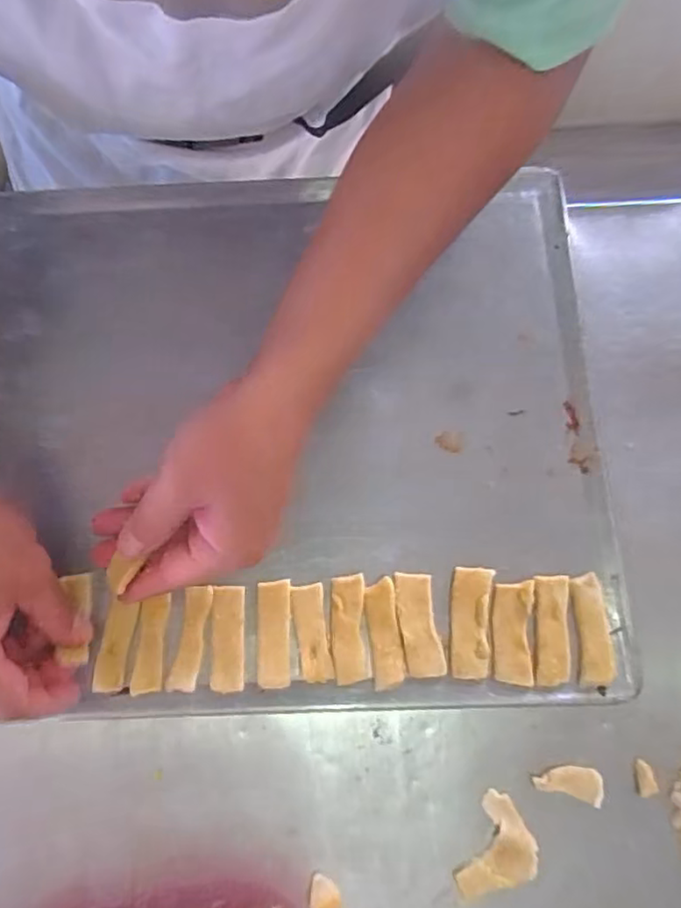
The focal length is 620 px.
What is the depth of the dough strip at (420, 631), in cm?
34.5
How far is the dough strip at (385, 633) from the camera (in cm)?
34.5
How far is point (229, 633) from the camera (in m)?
0.344
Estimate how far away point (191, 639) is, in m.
0.342
